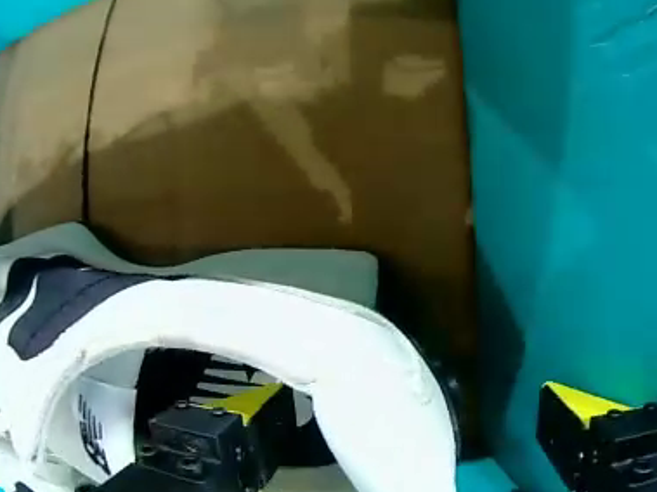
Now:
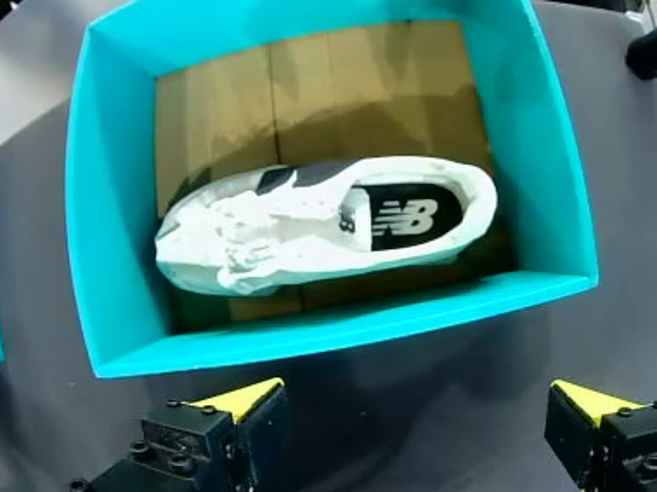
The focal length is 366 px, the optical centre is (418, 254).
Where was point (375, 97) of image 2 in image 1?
[253, 91]
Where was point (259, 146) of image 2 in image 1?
[62, 179]
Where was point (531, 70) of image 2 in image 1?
[644, 72]
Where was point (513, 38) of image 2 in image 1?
out of view
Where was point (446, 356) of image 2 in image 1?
out of view
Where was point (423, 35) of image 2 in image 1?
out of view
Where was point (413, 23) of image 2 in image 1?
out of view
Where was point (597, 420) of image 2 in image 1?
on the gripper
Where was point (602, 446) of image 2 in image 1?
on the gripper
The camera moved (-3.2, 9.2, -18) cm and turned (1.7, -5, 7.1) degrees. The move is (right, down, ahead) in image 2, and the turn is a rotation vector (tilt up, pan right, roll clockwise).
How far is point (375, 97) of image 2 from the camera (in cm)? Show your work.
Match in image 1: (253, 91)
Lens distortion: too large to triangulate
Estimated depth: about 34.1 cm
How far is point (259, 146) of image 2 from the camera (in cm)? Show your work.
Match in image 1: (62, 179)
Lens distortion: too large to triangulate
Estimated depth: about 32.4 cm
